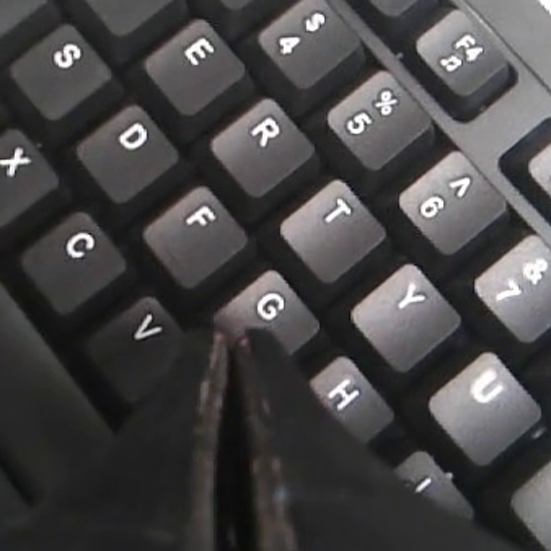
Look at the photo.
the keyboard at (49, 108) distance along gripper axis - 1.6 inches
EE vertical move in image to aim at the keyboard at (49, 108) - up
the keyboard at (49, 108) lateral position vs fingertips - 1.2 inches left
